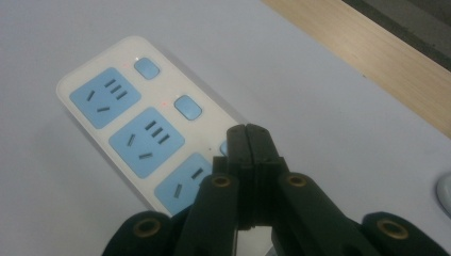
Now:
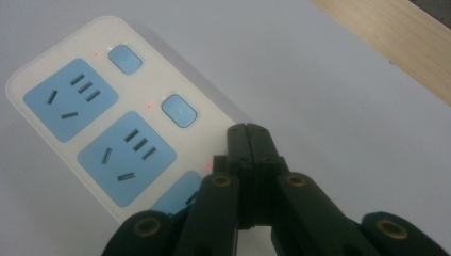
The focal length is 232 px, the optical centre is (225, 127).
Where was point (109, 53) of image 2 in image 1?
[134, 64]
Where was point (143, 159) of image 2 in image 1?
[158, 143]
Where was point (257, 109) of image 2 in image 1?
[252, 111]
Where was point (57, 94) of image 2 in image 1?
[95, 93]
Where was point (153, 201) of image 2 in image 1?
[166, 174]
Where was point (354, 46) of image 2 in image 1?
[335, 62]
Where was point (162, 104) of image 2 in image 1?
[174, 102]
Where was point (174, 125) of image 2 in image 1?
[184, 118]
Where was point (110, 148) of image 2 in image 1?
[133, 134]
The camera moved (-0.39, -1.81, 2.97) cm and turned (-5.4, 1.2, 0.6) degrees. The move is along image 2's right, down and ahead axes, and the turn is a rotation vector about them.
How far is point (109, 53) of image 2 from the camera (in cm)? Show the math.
Match in image 1: (134, 64)
Lens distortion: small
Corrected for the turn = (134, 64) rotated by (5.4, -1.2, -0.6) degrees = (125, 40)
Disparity in x = 125 − 109 = 16 px
Pixels from centre = 125 − 225 = -100 px
Depth = (focal length × move right − pixels from centre × move ahead) / disparity = (232 × (-0.39) − (-100) × 2.97) / 16 = (-90.48 − (-297)) / 16 = 206.52 / 16 = 12.9 cm
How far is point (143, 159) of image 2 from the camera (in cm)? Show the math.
Match in image 1: (158, 143)
Lens distortion: small
Corrected for the turn = (158, 143) rotated by (5.4, -1.2, -0.6) degrees = (153, 122)
Disparity in y = 122 − 159 = -37 px
Pixels from centre = 122 − 127 = -5 px
Depth = (focal length × move down − pixels from centre × move ahead) / disparity = (232 × (-1.81) − (-5) × 2.97) / (-37) = (-419.92 − (-14.85)) / (-37) = -405.07 / (-37) = 10.9 cm
